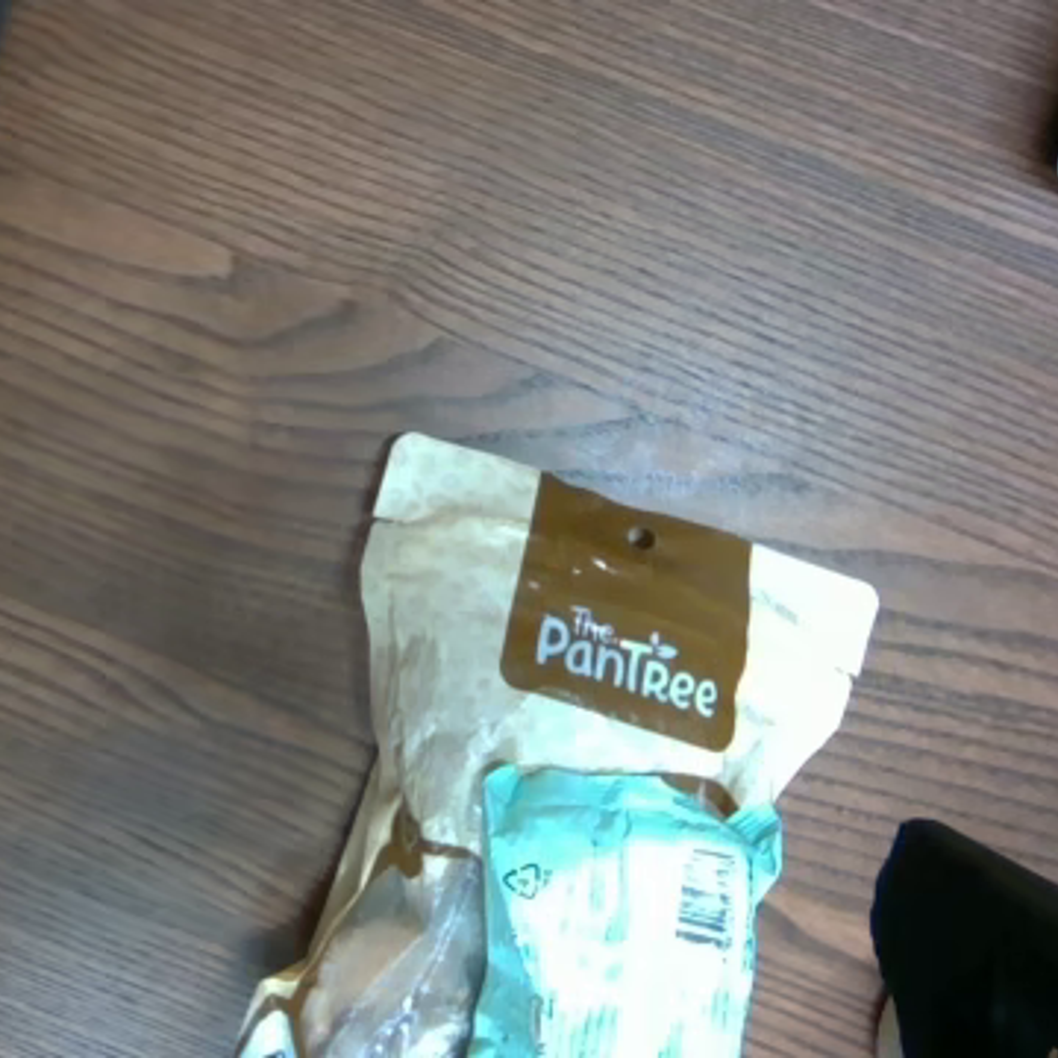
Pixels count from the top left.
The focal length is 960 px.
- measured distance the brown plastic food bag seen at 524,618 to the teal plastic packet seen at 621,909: 76 mm
